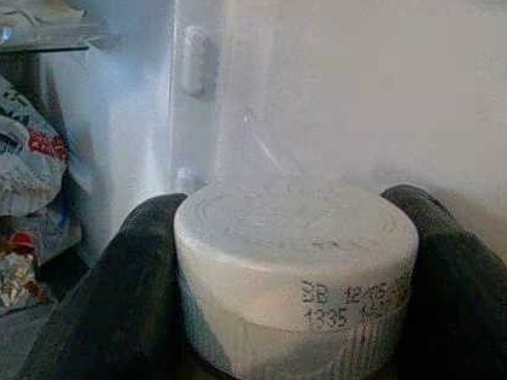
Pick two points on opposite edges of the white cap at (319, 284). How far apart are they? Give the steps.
Actual size ≈ 3.1 cm
Endpoints: (181, 284), (408, 284)
Size in the image = 408 - 181 = 227 px
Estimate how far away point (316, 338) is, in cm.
6.2
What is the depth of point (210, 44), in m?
0.259
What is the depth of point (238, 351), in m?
0.064
